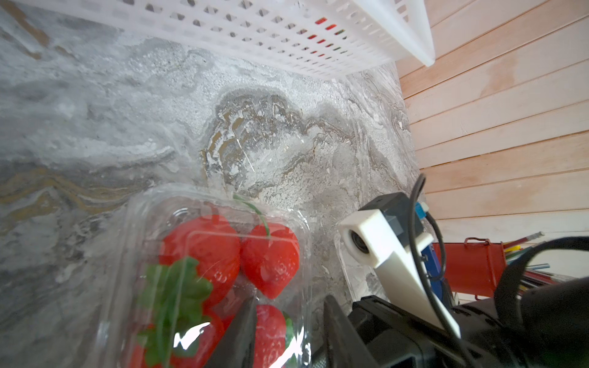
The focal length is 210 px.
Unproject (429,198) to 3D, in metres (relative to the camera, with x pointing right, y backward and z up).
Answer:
(0.387, -0.569, -0.028)

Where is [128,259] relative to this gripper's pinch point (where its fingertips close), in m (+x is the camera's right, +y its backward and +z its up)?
(-0.079, -0.006, 0.018)

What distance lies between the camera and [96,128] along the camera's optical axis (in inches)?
3.98

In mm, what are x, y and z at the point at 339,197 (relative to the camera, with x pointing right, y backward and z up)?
(57, -237, -10)

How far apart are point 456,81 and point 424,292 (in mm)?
562

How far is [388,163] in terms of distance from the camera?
358mm

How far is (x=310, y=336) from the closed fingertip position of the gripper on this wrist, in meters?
0.104

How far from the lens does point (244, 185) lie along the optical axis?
0.154m

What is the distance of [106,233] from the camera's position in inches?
3.84

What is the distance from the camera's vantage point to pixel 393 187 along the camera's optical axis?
1.172 feet

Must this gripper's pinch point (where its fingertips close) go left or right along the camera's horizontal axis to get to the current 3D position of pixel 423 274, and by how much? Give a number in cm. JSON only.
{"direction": "right", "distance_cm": 8.5}

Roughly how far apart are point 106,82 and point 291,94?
0.145 metres

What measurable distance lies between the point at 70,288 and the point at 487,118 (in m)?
0.689

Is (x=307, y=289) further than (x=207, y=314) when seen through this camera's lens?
Yes

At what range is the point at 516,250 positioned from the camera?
14.00 inches

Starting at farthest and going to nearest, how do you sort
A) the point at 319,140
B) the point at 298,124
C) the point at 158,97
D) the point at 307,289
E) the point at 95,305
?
1. the point at 319,140
2. the point at 298,124
3. the point at 307,289
4. the point at 158,97
5. the point at 95,305

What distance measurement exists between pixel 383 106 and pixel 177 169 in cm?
38.2

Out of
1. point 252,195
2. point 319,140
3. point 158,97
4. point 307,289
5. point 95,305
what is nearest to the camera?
point 95,305

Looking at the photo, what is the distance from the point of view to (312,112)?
0.227 m

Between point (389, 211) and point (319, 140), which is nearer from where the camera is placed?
point (389, 211)

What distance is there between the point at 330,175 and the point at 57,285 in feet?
0.695

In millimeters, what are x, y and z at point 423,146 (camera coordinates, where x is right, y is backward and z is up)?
(362, -555, 105)

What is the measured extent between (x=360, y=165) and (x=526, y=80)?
0.444 m

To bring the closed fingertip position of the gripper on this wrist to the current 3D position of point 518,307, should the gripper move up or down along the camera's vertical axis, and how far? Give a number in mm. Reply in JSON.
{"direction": "down", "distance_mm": 21}

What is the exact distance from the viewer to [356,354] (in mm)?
62

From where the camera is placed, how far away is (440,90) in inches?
20.12
